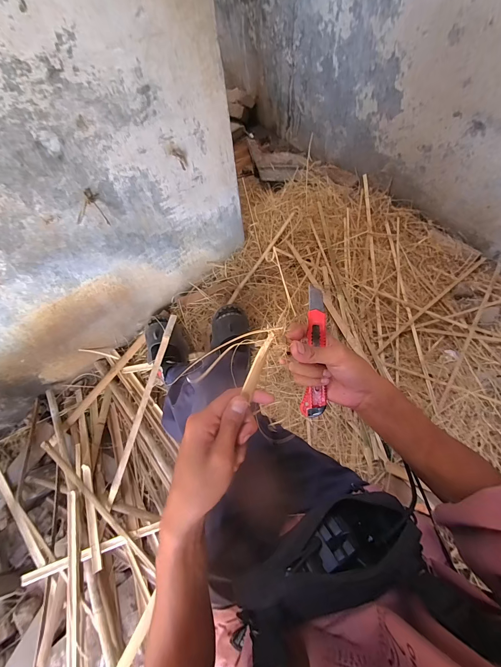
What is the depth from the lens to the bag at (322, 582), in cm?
35.3
